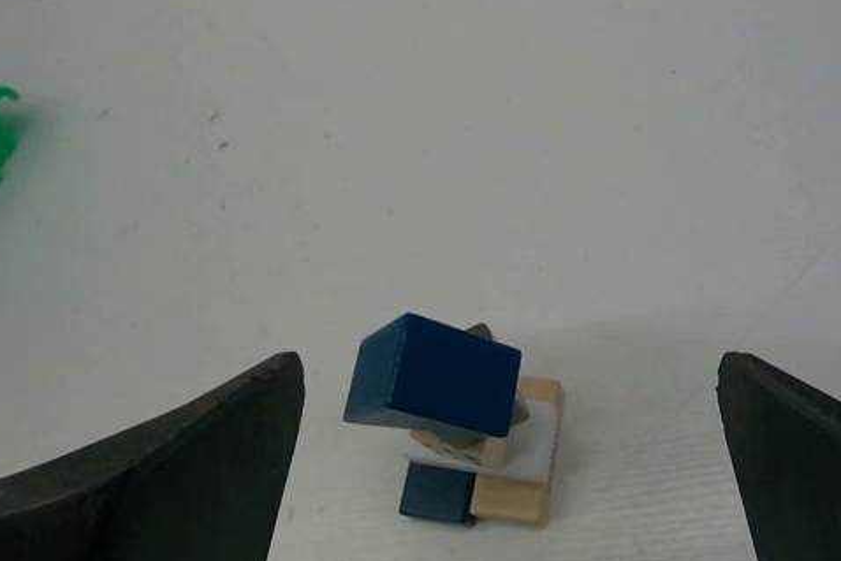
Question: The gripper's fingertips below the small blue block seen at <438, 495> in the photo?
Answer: No.

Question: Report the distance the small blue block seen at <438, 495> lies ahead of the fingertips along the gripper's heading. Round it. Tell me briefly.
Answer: 3 centimeters ahead.

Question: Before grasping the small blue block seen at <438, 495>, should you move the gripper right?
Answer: no

